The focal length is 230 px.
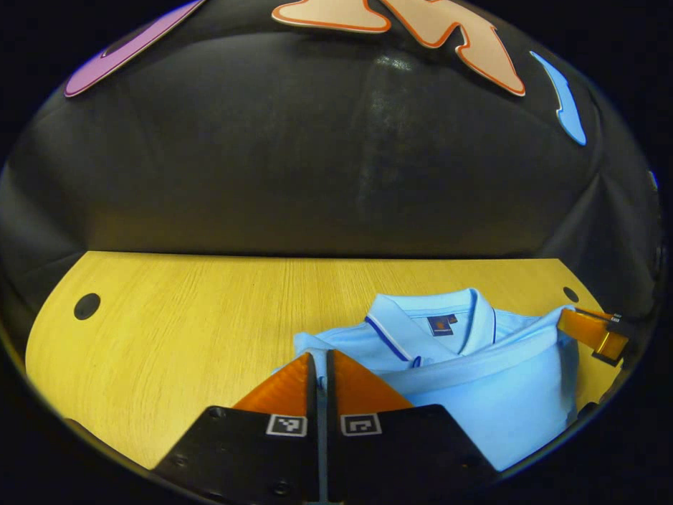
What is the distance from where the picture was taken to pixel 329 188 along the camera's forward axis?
0.770ft

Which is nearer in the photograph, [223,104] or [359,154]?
[223,104]

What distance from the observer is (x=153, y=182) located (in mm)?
183

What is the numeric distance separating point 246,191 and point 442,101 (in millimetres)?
242

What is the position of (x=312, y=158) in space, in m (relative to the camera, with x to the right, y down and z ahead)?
(-0.022, -0.105, 0.208)

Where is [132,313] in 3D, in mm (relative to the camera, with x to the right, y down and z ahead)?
(-228, 77, 171)

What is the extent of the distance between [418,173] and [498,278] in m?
0.242

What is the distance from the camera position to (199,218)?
0.755ft

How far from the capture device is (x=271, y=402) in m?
0.075

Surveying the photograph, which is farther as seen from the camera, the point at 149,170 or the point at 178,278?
the point at 178,278

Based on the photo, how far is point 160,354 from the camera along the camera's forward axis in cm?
14.4

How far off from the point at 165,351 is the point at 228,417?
15.6cm

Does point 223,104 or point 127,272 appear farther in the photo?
point 127,272

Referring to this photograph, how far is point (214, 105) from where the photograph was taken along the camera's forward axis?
0.147 meters

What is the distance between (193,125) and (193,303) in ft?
0.689

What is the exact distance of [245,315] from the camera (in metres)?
0.207

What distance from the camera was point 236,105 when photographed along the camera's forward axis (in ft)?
0.502
